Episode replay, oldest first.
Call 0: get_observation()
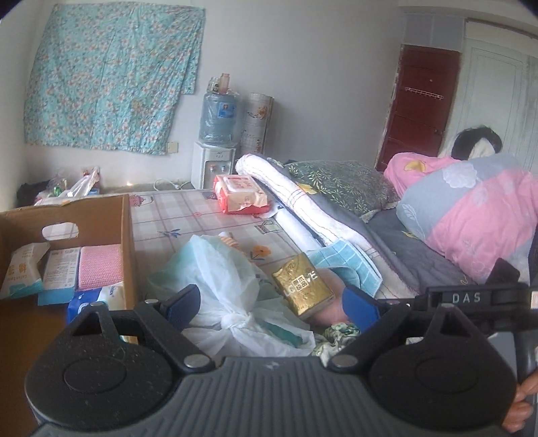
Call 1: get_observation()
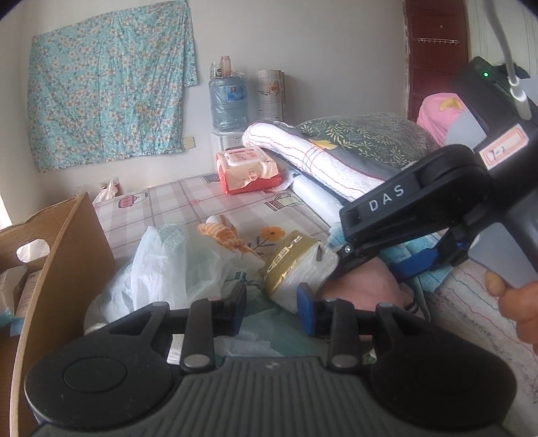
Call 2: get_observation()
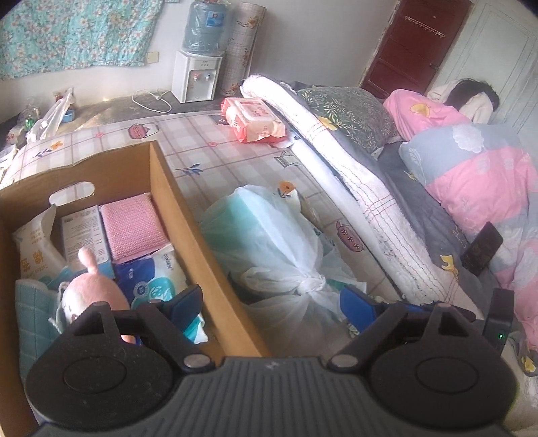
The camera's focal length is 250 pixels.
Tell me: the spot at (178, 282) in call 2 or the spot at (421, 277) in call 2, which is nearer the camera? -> The spot at (178, 282) in call 2
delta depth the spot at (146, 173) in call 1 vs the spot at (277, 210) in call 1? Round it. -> Roughly 1.3 m
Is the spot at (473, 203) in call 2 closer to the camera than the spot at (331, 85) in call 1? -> Yes
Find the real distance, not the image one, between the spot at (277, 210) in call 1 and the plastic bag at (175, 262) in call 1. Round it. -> Roughly 0.3 m
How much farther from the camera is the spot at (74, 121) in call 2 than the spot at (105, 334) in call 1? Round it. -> 1.1 m
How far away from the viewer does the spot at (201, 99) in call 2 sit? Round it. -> Roughly 1.6 m
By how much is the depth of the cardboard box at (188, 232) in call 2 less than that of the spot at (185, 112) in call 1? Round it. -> 1.4 m
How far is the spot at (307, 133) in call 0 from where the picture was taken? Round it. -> Roughly 2.3 m
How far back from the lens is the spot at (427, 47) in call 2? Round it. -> Roughly 1.7 m
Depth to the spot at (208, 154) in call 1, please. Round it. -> Roughly 1.9 m
